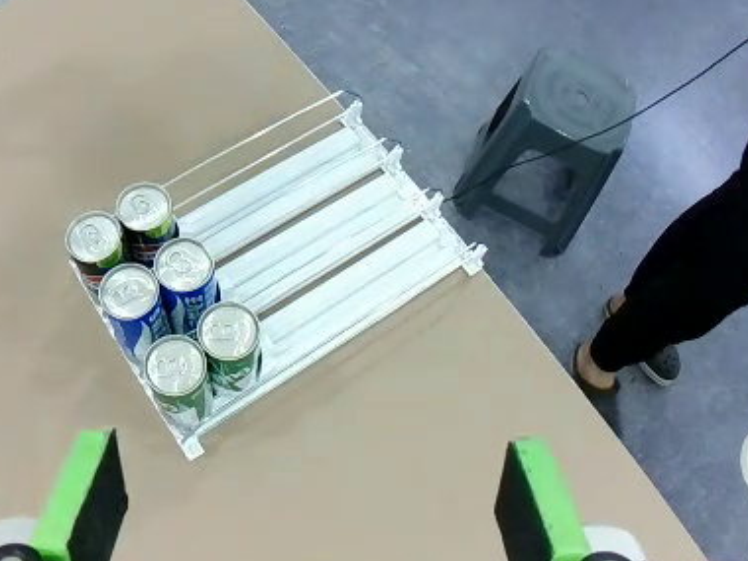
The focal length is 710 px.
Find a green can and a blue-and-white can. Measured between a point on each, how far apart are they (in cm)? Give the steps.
Green can: at (229, 333), depth ≈ 58.0 cm
Blue-and-white can: at (128, 290), depth ≈ 58.7 cm
Offset in the image plane ≈ 9.3 cm
Depth offset = 58.7 − 58.0 = 0.7 cm
Distance = √(offset in the image plane² + depth offset²) = √(9.3² + 0.7²) = 9.3 cm
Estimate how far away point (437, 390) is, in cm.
71.0
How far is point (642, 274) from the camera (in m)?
1.363
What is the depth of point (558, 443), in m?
0.691
